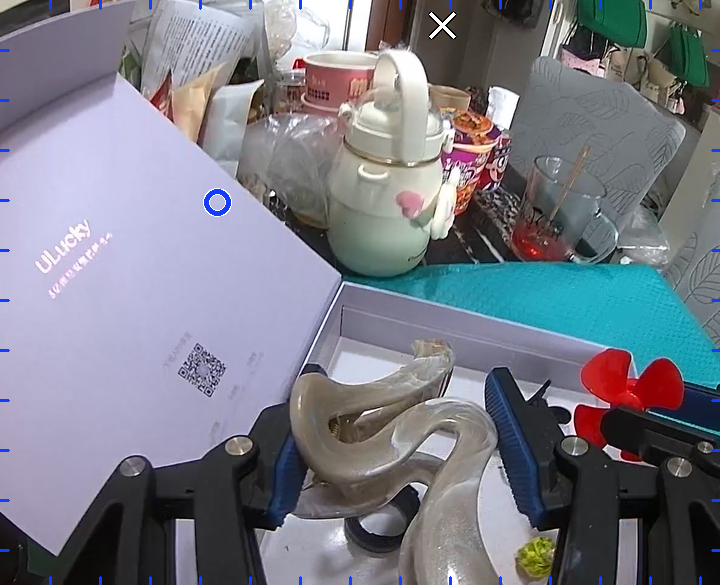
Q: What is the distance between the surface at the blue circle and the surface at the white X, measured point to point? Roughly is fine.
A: 333cm
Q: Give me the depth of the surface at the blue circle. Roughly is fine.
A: The camera is 20cm from the surface at the blue circle.
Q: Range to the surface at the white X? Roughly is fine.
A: The camera is 256cm from the surface at the white X.
